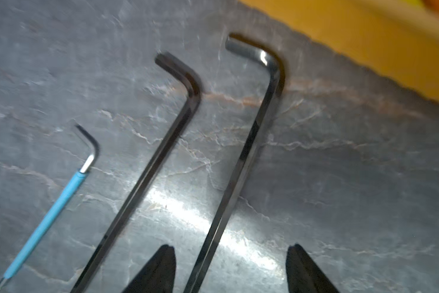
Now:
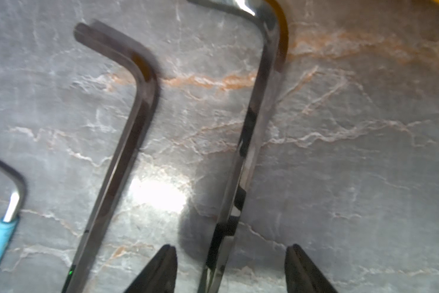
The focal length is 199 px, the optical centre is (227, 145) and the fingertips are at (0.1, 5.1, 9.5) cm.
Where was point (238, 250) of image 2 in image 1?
[236, 217]
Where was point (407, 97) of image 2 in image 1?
[359, 127]
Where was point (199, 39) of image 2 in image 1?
[230, 72]
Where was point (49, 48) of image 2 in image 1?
[134, 64]
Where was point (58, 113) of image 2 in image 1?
[131, 105]
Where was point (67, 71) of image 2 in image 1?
[143, 80]
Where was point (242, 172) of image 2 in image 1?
[246, 162]
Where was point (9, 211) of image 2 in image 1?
[84, 166]
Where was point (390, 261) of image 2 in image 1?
[343, 240]
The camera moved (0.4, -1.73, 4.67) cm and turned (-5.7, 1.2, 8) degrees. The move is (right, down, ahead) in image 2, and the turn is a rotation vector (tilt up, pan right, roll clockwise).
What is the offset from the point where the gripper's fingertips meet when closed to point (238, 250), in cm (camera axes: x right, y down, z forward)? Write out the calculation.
Match in image 1: (236, 217)
Lens distortion: small
With the camera's turn undone = (236, 217) rotated by (5.7, -1.2, -8) degrees = (240, 194)
Shift in y = 194 - 250 = -56 px
Pixels from centre = 194 - 145 = 49 px
Depth = (focal length * move down - pixels from centre * move ahead) / shift = (199 * (-1.73) - 49 * 4.67) / (-56) = (-344.27 - 228.83) / (-56) = -573.1 / (-56) = 10.2 cm
Right of the camera: about 0.6 cm
Down from the camera: about 5.0 cm
Offset = (right, down, depth) - fingertips = (0.6, 5.0, 10.2) - (0.1, 5.1, 9.5) = (0.5, -0.1, 0.7) cm
Between the fingers? maybe
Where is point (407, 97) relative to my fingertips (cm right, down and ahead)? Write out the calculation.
Match in image 1: (359, 127)
Lens distortion: small
With the camera's turn undone = (359, 127) rotated by (5.7, -1.2, -8) degrees = (350, 89)
Shift in x = 350 - 407 = -57 px
Pixels from centre = 350 - 227 = 123 px
Depth = (focal length * move right - pixels from centre * move ahead) / shift = (199 * 0.4 - 123 * 4.67) / (-57) = (79.6 - 574.41) / (-57) = -494.81 / (-57) = 8.7 cm
Right of the camera = (x - centre x) * depth / focal length = (407 - 227) * 8.7 / 199 = 7.9 cm
Down from the camera = (y - centre y) * depth / focal length = (97 - 145) * 8.7 / 199 = -2.1 cm
Offset = (right, down, depth) - fingertips = (7.9, -2.1, 8.7) - (0.1, 5.1, 9.5) = (7.8, -7.2, -0.8) cm
Between the fingers? no
